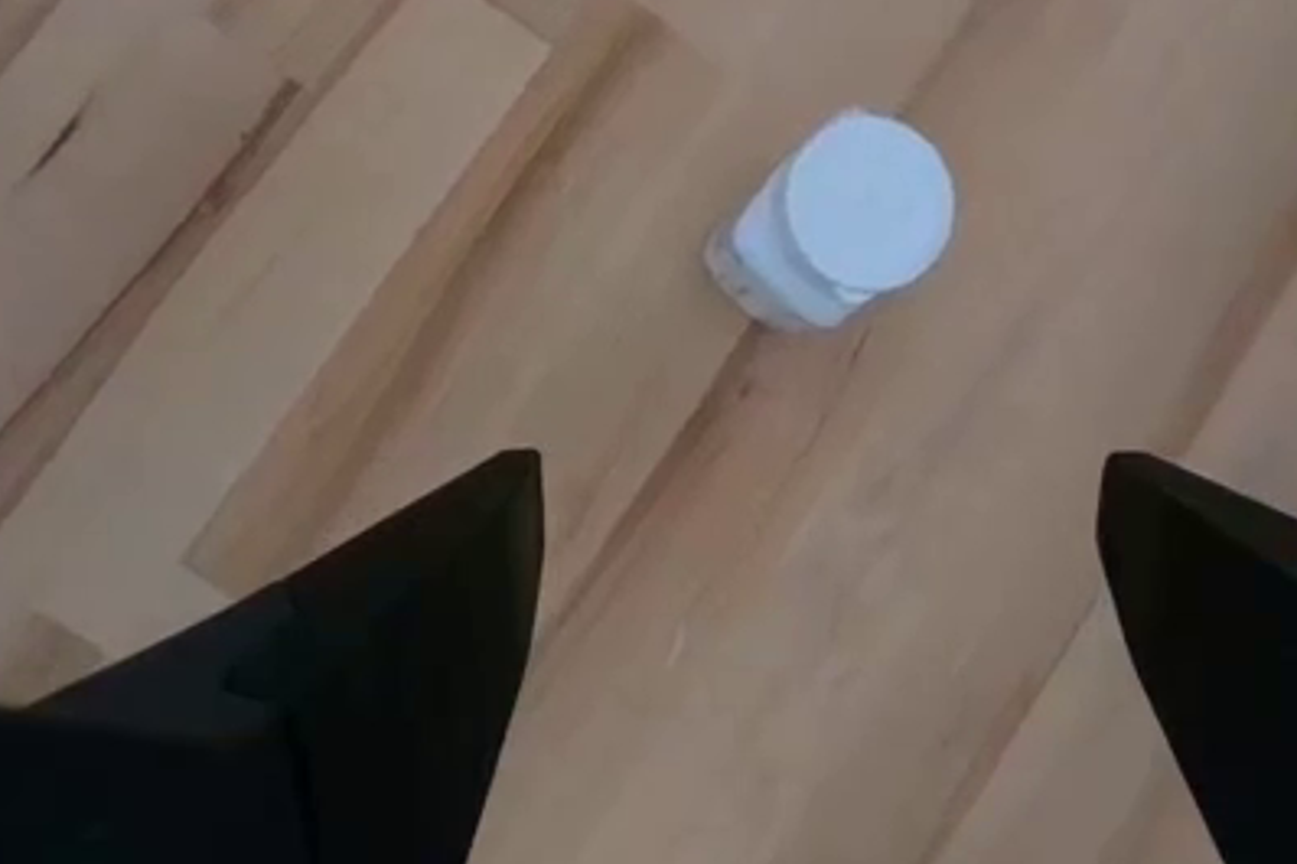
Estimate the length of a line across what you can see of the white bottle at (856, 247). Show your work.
Real span ≈ 3.8 cm
Opposite edges: (779, 170), (899, 290)
Span in pixels = √((899 - 779)² + (290 - 170)²) = 170 px
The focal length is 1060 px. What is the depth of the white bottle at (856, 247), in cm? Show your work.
Depth = focal length · real span / span in pixels = 1060 · 3.8 / 170 = 23.7 cm
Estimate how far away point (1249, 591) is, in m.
0.081
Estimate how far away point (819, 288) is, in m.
0.243
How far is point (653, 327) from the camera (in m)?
0.309
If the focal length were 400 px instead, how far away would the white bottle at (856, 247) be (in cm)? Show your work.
Depth = focal length · real span / span in pixels = 400 · 3.8 / 170 = 8.9 cm
